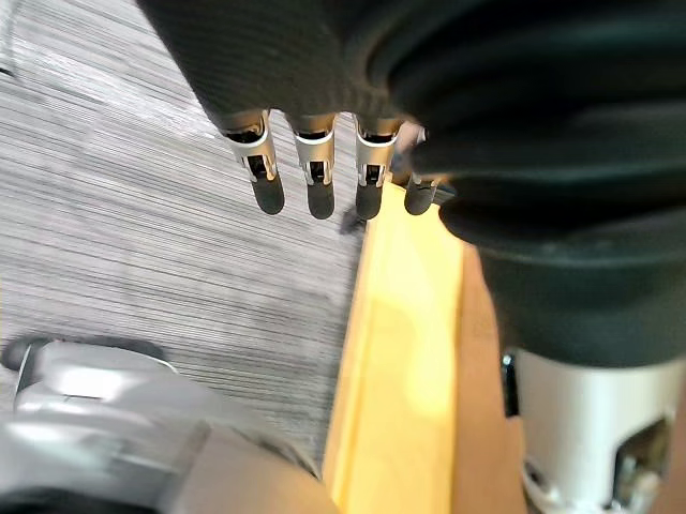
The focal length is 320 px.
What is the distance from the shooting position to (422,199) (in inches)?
5.44

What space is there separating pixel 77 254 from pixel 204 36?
0.569m

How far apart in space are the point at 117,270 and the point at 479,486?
0.584 metres

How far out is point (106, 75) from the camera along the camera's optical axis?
55.5 cm

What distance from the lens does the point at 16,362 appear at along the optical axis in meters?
0.425

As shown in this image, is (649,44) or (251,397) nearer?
(649,44)

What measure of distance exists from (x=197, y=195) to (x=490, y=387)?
0.549m

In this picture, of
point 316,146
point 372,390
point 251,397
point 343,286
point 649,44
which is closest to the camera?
point 649,44

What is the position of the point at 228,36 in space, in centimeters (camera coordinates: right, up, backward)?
(-2.3, 4.3, -6.0)

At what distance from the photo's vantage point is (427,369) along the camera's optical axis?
1.447 ft

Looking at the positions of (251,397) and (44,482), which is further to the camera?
(251,397)

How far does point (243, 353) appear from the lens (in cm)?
53.8

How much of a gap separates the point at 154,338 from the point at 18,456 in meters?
0.395

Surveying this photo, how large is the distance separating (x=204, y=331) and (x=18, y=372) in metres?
0.229

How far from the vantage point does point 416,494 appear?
399 mm

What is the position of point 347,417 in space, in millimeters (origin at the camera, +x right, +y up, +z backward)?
(-6, -189, -407)

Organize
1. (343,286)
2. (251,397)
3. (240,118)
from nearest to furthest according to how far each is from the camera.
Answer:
(240,118) < (251,397) < (343,286)

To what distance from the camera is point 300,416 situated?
1.803 ft

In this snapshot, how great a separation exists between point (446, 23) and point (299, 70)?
0.112 ft

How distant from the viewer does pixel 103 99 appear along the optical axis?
54.4cm

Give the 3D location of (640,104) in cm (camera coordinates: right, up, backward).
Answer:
(3.5, 2.0, -3.9)

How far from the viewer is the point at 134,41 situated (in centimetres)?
59.0

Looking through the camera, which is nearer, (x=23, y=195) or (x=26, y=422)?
(x=26, y=422)
